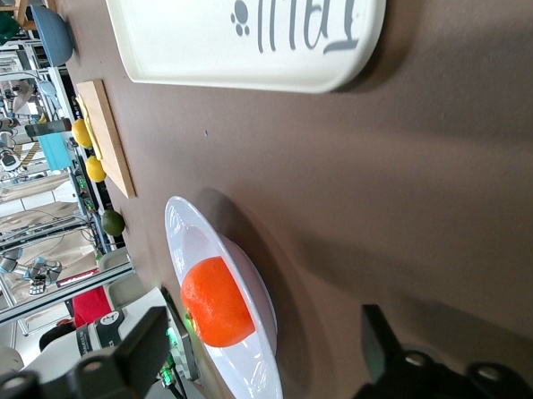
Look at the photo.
How far above or below the gripper's pointing line does the white plate at (245,365) sit in the in-hand camera? (Unit: metres) Answer: 0.140m down
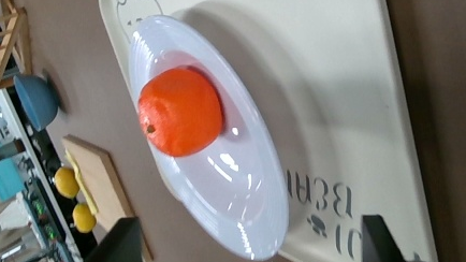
How far above or below the gripper's pointing line does the orange at (180,110) sit in the in-hand camera? (Unit: metres) Answer: 0.011m up
